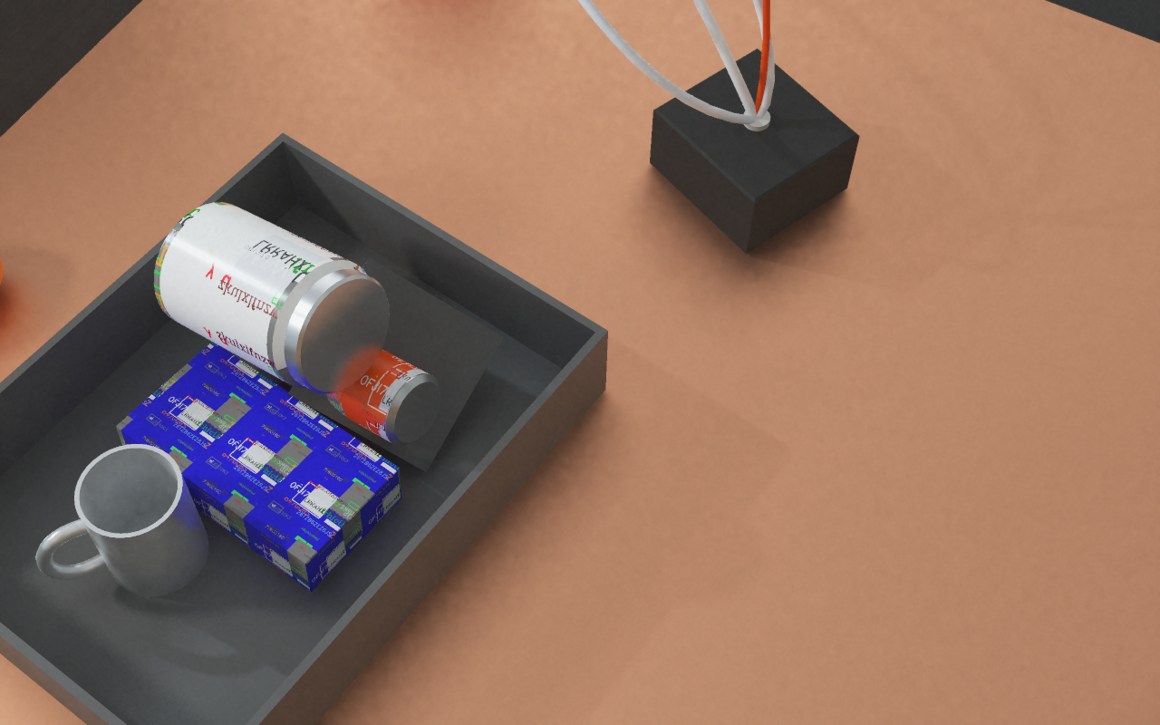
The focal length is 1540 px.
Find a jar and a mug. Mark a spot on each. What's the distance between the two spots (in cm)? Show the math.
Jar: pixel (272, 297), depth ≈ 97.0 cm
Mug: pixel (130, 506), depth ≈ 103.5 cm
Offset in the image plane ≈ 17.5 cm
Depth offset = 103.5 − 97.0 = 6.5 cm
Distance = √(offset in the image plane² + depth offset²) = √(17.5² + 6.5²) = 18.7 cm
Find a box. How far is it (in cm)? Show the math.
Location: (266, 464)
Opposite edges: (160, 387), (363, 536)
Size in pixels = √((363 − 160)² + (536 − 387)²) = 252 px
Real size ≈ 17.8 cm
Distance = focal length × real size ÷ size in pixels = 1540 × 17.8 ÷ 252 = 108.8 cm
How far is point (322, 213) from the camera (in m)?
1.190
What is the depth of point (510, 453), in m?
1.017
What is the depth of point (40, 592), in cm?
102.1
